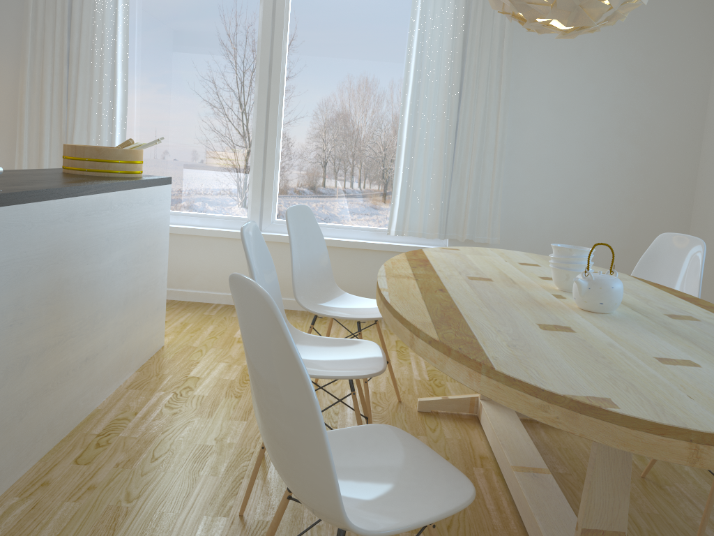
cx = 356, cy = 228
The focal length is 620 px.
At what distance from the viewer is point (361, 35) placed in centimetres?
436

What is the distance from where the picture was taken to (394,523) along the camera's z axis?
3.75ft

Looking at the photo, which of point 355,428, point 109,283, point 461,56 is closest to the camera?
point 355,428

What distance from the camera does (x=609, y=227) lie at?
4401 millimetres

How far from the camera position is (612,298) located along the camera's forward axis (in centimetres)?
185

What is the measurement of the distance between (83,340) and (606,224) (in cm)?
350

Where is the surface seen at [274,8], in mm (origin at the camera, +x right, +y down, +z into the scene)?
(-586, -1566, 4376)

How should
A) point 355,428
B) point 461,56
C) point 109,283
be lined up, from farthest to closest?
1. point 461,56
2. point 109,283
3. point 355,428

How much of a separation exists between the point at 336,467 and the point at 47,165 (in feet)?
12.3

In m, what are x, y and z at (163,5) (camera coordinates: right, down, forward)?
(-1.37, -1.58, 4.36)

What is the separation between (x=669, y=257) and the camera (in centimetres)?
297

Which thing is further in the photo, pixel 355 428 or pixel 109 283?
pixel 109 283

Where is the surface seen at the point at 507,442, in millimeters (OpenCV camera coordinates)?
(579, 822, 2376)

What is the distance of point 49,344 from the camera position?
2.16 m

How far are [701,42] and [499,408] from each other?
311 cm

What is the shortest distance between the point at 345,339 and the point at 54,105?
10.3ft

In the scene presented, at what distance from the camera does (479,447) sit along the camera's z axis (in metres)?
2.53

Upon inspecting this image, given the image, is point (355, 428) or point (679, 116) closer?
point (355, 428)

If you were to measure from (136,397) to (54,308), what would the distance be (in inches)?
29.2

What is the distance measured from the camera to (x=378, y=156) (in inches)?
176

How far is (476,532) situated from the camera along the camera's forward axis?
1939 mm

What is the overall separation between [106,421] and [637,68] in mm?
3929
